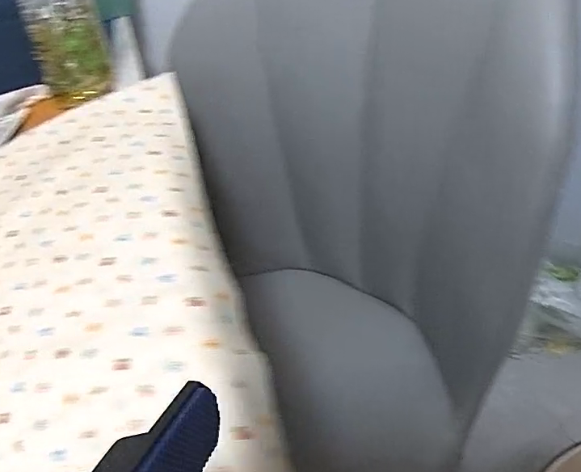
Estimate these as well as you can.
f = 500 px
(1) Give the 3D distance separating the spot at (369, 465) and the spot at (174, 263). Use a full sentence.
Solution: Measured in 3D, the distance from the spot at (369, 465) to the spot at (174, 263) is 312 mm.
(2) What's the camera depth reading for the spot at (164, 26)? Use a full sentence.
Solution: The spot at (164, 26) is at a depth of 919 mm.
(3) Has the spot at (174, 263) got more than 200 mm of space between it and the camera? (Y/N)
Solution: Y.
